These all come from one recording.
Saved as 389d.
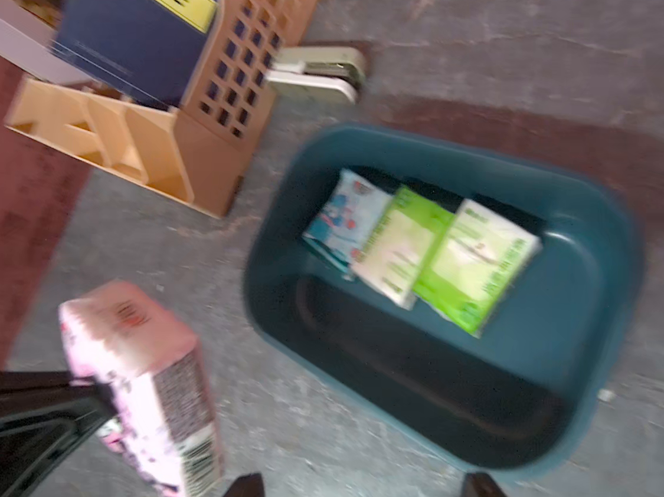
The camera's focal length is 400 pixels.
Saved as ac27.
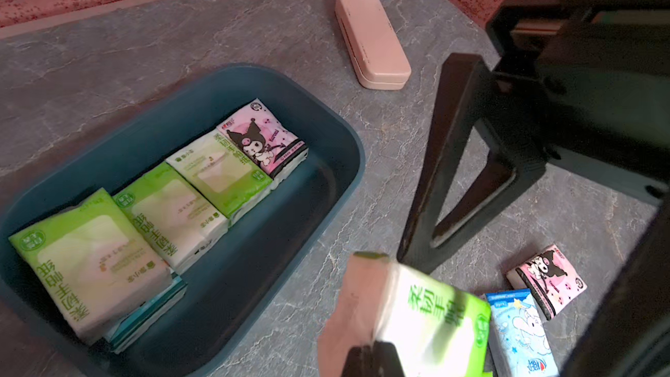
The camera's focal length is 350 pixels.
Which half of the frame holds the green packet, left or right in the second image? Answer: left
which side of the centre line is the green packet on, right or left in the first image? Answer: right
